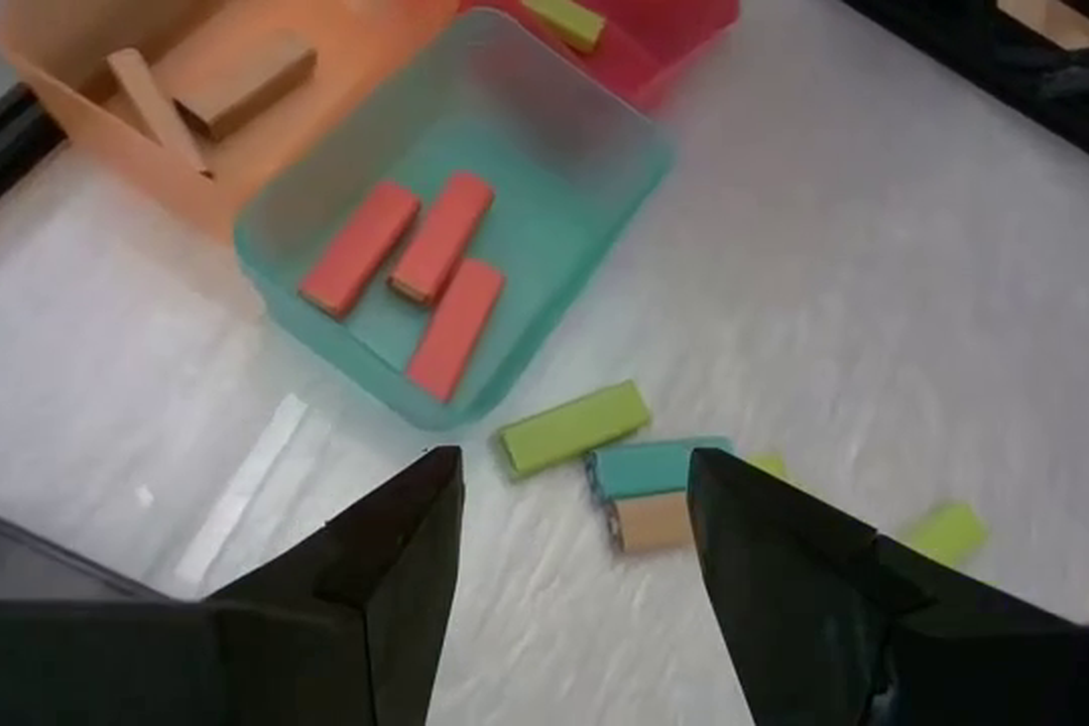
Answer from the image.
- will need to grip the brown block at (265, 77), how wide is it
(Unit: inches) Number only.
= 1.0
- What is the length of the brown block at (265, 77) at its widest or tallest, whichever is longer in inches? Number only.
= 3.0
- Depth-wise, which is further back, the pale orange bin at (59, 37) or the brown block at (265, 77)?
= brown block
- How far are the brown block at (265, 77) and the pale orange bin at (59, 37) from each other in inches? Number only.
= 3.5
